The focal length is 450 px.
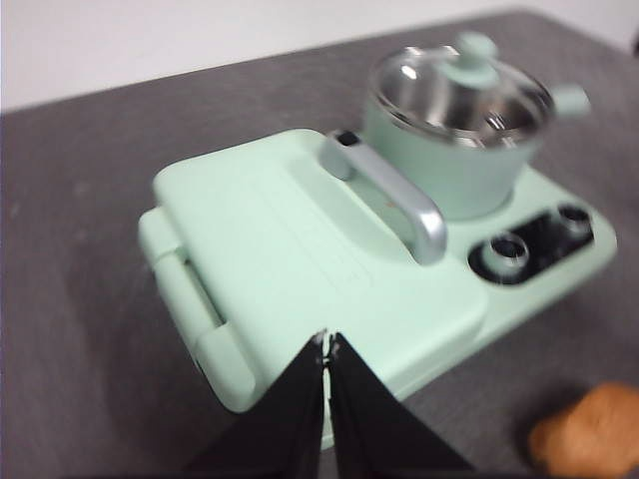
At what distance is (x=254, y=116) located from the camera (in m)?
0.61

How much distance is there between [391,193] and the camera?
32.8 cm

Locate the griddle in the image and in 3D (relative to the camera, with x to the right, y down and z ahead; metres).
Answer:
(301, 270), at (-0.019, 0.022, 0.322)

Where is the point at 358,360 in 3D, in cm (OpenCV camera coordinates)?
(0.7, 2.7, 10.3)

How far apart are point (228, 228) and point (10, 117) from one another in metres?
0.43

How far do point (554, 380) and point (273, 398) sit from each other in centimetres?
35.4

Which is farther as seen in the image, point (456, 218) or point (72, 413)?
point (456, 218)

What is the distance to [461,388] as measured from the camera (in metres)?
0.36

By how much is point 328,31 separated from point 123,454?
2.288ft

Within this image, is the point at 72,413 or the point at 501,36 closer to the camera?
the point at 72,413

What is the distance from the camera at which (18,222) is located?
0.46 meters

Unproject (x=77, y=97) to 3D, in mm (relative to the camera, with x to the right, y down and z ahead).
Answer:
(-343, -197, 626)

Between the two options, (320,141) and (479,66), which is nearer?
(479,66)

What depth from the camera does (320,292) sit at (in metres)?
0.31

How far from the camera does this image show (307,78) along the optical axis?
2.286ft

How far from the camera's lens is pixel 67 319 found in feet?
1.26

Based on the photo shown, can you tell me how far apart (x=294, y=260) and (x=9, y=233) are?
314 millimetres

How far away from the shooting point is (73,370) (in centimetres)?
35.2
